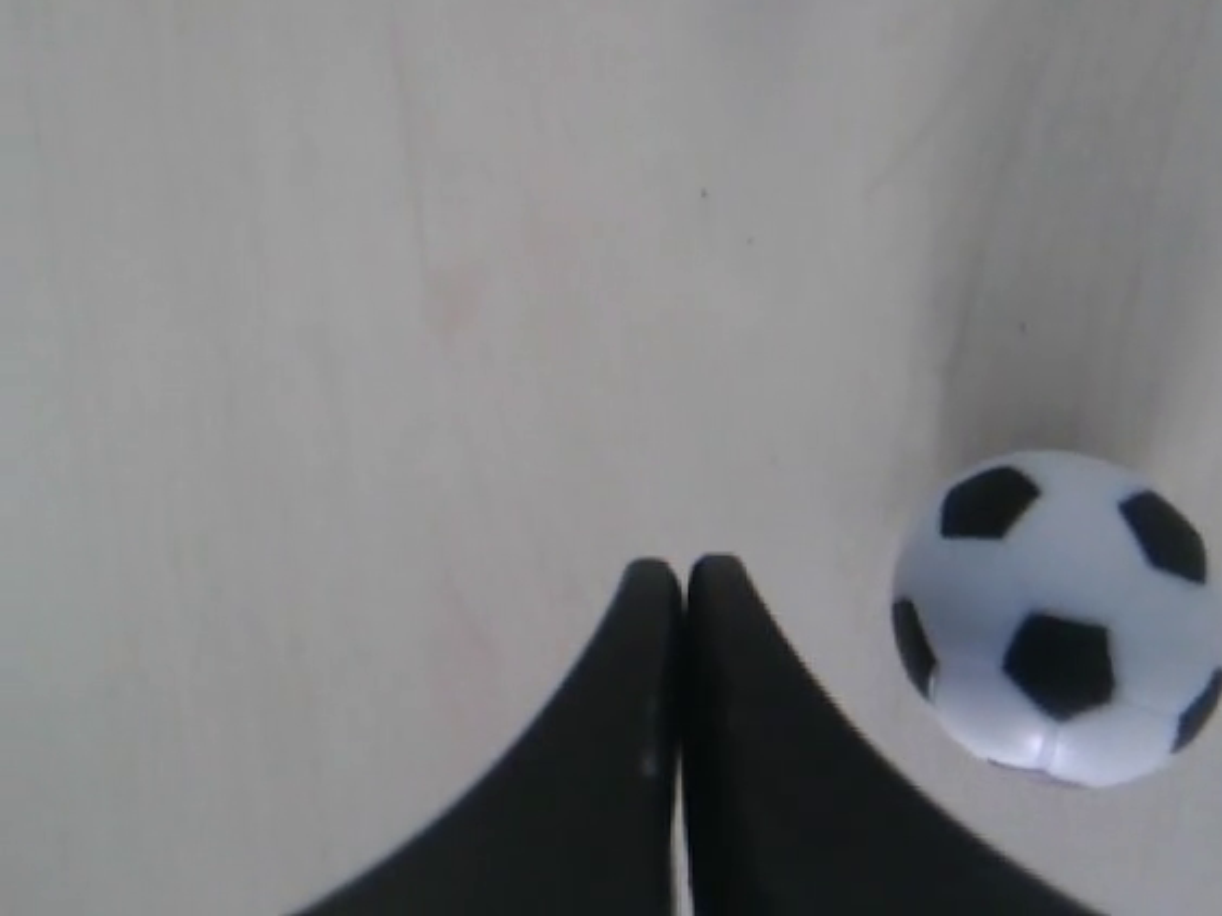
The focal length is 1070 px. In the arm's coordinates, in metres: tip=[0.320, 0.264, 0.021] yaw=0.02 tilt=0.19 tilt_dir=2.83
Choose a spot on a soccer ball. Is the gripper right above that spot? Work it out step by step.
Soccer ball: at (1058, 613)
Going straight down, the gripper lands at: (717, 536)
Offset right in the picture: about 0.037 m
Offset up in the picture: about 0.011 m (as if seen from straight overhead; perspective puts the point's pixel below the landing spot)
Picture right, in the arm's axes = (cos(yaw), sin(yaw)) = (cos(0.02), sin(0.02)) = (1.000, 0.020)
Picture up, in the arm's axes = (-sin(yaw), cos(yaw)) = (-0.020, 1.000)
Move = offset right * picture right + offset up * picture up = 0.037 * (1.000, 0.020) + 0.011 * (-0.020, 1.000) = (0.037, 0.012) m
Goal = tip + move = (0.320, 0.264) + (0.037, 0.012) = (0.357, 0.276) m
Length of the move = sqrt(0.037^2 + 0.012^2) = 0.039 m
Lined up (within 0.02 m)? 0.039 >= 0.02, so no
